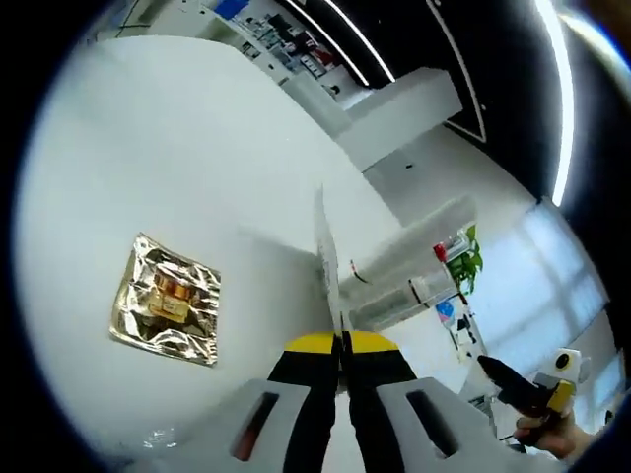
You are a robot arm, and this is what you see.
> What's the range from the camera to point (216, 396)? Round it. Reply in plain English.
That's 3 inches.
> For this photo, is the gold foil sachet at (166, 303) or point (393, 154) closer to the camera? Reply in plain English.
That would be the gold foil sachet at (166, 303).
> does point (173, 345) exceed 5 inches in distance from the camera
Nope
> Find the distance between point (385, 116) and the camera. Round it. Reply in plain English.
90 inches.
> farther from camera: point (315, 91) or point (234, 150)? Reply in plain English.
Point (315, 91) is deeper.
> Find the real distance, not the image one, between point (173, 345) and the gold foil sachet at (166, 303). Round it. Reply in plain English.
Looks like 1 inch.
